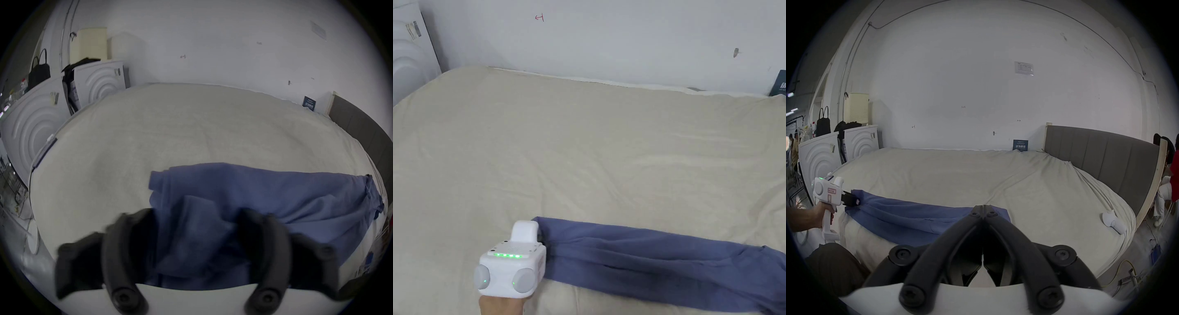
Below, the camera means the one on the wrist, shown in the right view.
**Question:** The spot at pixel x=939, y=208 — depth?
(A) 20.5 centimeters (B) 32.5 centimeters
**Answer:** B

**Question:** So how far is the spot at pixel x=952, y=124 from the spot at pixel x=985, y=161?
(A) 19.3 centimeters (B) 10.4 centimeters (C) 66.4 centimeters (D) 35.8 centimeters
**Answer:** C

**Question:** Does the spot at pixel x=952, y=124 sit beyond the 59 centimeters mark from the camera?
(A) No (B) Yes
**Answer:** B

**Question:** depth of the spot at pixel x=902, y=132
(A) 334.1 centimeters (B) 127.8 centimeters (C) 206.6 centimeters
**Answer:** B

**Question:** Answer this for the image: the spot at pixel x=996, y=197 closer to the camera than the spot at pixel x=1064, y=90?
(A) No (B) Yes
**Answer:** B

**Question:** What's the as-the-crow-flies distance from the spot at pixel x=902, y=132 to the spot at pixel x=996, y=197?
(A) 219.5 centimeters (B) 99.3 centimeters (C) 147.6 centimeters
**Answer:** C

**Question:** What is the distance between the camera and the spot at pixel x=985, y=161?
(A) 84.5 centimeters (B) 40.8 centimeters (C) 28.3 centimeters (D) 58.7 centimeters
**Answer:** A

**Question:** Roughly how far is the spot at pixel x=978, y=131 from the spot at pixel x=1064, y=90 in the actual scene?
(A) 124.5 centimeters (B) 87.6 centimeters
**Answer:** A

